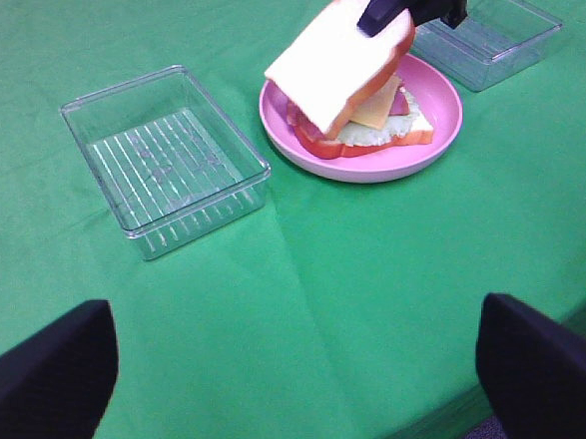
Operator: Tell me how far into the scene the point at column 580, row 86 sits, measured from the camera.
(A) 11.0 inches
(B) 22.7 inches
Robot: B
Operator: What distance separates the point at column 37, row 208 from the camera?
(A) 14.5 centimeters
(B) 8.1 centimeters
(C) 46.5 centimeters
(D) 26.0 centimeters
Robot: C
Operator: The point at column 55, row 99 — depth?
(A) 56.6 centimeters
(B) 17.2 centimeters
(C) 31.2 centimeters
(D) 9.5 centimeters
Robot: A
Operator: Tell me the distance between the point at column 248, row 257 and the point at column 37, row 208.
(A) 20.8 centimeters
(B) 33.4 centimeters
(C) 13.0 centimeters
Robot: A
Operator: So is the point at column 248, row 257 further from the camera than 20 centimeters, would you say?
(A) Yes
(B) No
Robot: A
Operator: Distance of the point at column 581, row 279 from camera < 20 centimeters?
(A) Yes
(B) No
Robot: B
